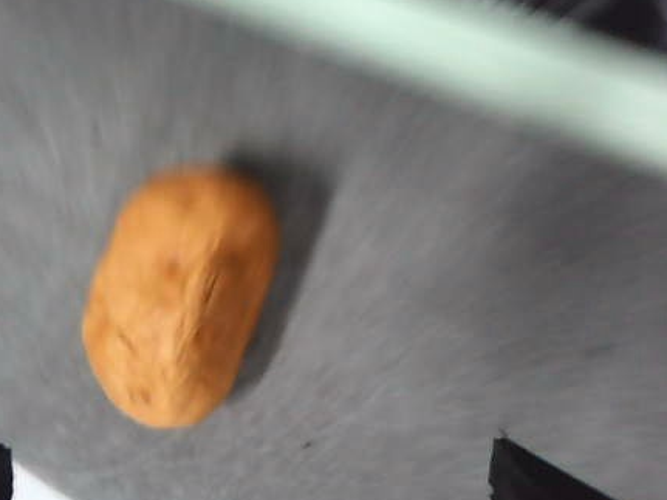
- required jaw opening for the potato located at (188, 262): 5.8 cm
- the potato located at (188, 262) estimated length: 9.2 cm
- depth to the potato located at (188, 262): 22.2 cm
